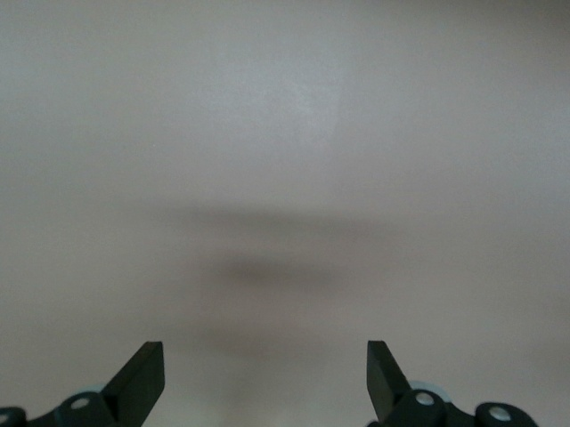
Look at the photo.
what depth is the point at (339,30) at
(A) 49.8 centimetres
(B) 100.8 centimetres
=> (A)
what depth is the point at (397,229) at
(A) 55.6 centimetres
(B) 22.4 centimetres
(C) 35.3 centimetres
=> (A)
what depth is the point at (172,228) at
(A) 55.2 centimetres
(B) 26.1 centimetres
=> (A)
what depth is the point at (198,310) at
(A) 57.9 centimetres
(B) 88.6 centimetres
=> (A)
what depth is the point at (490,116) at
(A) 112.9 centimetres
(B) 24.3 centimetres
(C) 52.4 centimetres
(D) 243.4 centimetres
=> (C)
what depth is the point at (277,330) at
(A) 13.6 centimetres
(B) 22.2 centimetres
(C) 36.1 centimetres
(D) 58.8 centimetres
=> (D)
